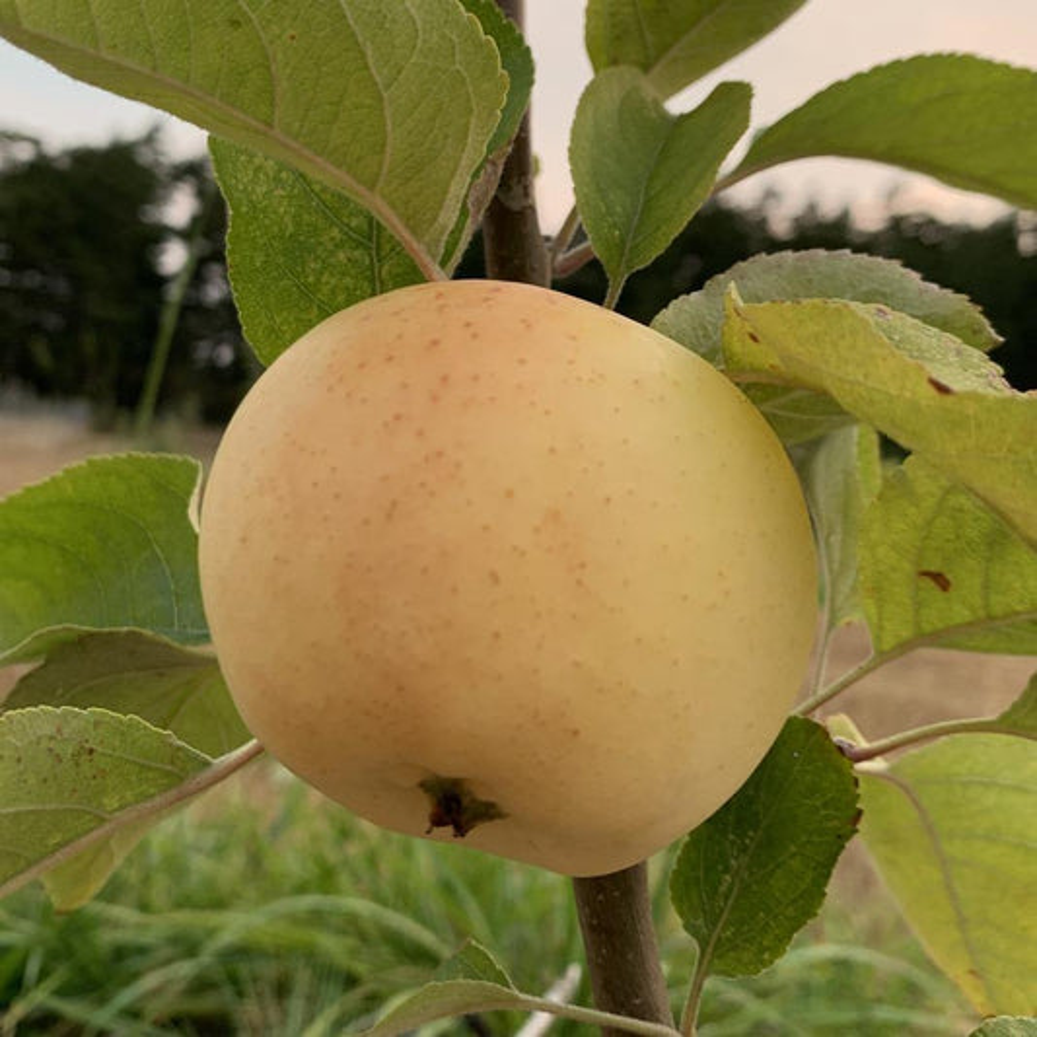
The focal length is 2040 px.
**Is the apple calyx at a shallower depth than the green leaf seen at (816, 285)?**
yes

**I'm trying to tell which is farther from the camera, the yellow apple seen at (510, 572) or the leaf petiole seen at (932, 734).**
the leaf petiole

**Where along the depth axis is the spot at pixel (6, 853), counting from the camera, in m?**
approx. 0.280 m

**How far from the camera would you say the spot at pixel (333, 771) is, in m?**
approx. 0.248 m

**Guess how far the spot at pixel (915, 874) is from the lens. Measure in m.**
approx. 0.346 m

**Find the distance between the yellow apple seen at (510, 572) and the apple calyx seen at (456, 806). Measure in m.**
approx. 0.035 m

